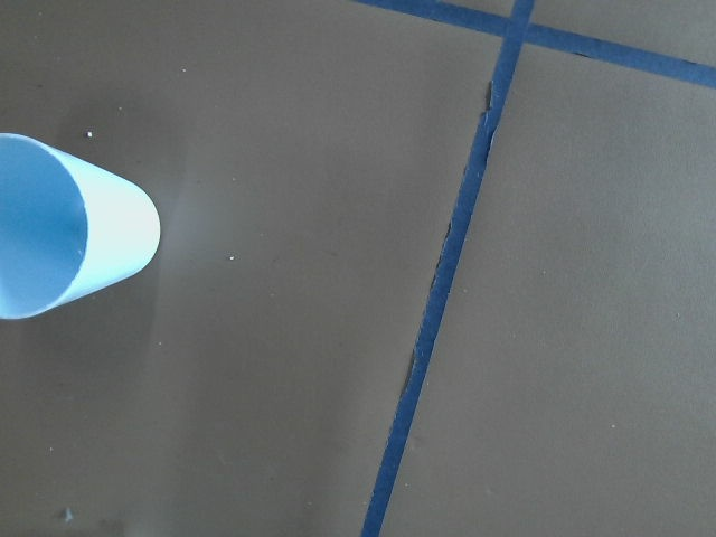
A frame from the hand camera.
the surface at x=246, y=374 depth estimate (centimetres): 29.7
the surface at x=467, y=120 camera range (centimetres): 27.7
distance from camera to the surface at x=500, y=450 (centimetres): 28.7
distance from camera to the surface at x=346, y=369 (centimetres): 29.2
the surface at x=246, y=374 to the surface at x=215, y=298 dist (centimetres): 4.7
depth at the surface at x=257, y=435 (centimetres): 29.9
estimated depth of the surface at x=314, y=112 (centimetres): 28.3
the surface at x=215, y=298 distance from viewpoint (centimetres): 29.6
